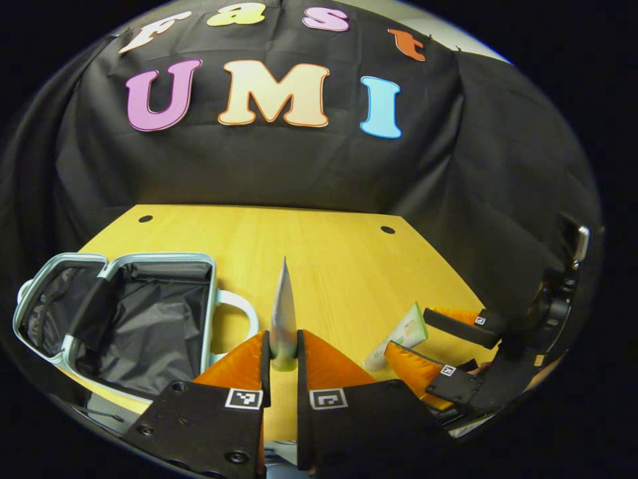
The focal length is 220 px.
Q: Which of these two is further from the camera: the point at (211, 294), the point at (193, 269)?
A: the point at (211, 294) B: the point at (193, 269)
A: B
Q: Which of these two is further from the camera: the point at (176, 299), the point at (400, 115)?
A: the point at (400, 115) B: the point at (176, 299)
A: A
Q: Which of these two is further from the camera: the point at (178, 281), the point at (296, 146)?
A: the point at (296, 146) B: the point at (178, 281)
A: A
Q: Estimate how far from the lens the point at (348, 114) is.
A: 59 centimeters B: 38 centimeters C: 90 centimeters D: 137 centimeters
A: A
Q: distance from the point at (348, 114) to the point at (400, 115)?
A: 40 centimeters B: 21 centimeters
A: B
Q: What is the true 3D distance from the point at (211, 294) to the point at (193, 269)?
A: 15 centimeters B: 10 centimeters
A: B
